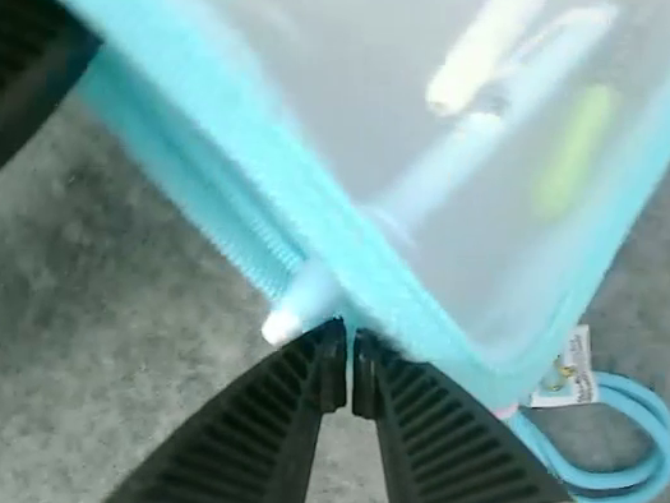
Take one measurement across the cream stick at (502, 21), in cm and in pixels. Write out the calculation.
Actual span ≈ 1.7 cm
Edges: (482, 5), (521, 36)
Apparent span = √((521 - 482)² + (36 - 5)²) = 50 px
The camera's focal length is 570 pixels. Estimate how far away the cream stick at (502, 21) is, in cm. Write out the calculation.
Distance = focal length · actual span / apparent span = 570 · 1.7 / 50 = 19.4 cm
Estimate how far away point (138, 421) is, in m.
0.196
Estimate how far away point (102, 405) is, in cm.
19.4
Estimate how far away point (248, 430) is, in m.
0.094
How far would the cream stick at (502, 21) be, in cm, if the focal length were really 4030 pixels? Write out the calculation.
Distance = focal length · actual span / apparent span = 4030 · 1.7 / 50 = 137.0 cm
